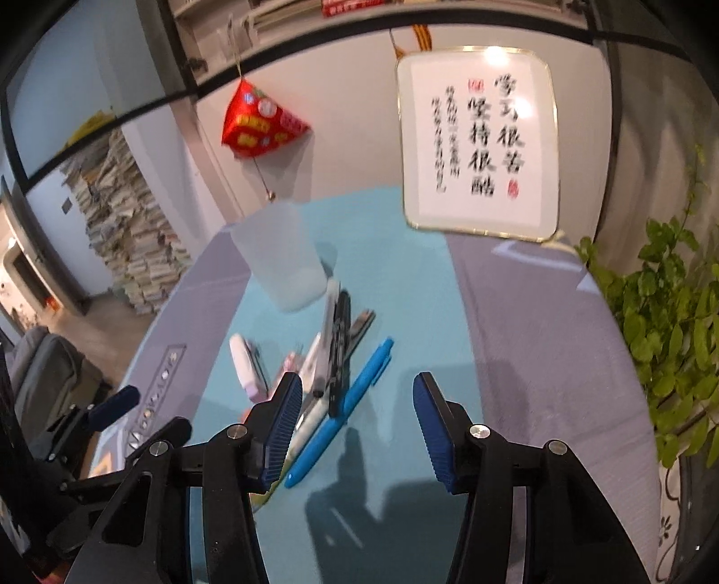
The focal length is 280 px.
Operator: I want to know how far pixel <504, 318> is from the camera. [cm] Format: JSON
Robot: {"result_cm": 21.7}
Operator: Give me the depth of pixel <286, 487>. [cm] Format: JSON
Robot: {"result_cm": 16.2}
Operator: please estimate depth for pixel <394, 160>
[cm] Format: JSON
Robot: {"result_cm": 58.7}
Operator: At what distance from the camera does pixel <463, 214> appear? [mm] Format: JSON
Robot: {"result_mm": 298}
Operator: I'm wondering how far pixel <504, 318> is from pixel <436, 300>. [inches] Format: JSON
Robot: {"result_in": 2.6}
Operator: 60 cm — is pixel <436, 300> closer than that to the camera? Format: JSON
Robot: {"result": true}
